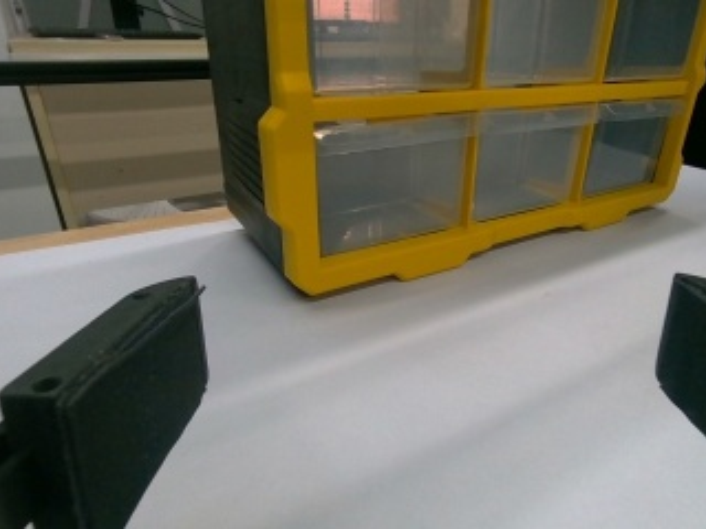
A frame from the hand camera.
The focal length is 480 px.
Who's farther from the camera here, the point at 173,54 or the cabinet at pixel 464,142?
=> The point at 173,54.
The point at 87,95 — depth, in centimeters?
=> Around 119.3 cm.
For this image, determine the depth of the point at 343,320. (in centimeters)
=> Around 28.0 cm.
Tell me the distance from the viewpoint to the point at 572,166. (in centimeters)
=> Around 38.0 cm.
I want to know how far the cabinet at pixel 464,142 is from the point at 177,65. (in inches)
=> Around 33.2 in.
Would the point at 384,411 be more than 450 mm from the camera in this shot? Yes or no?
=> No.
